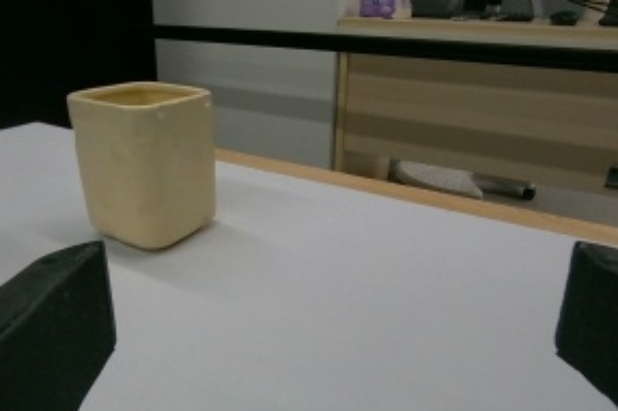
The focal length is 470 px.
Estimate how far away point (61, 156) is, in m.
0.551
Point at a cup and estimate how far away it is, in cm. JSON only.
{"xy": [143, 164], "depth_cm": 31.2}
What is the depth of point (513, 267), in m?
0.338
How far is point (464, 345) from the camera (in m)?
0.260
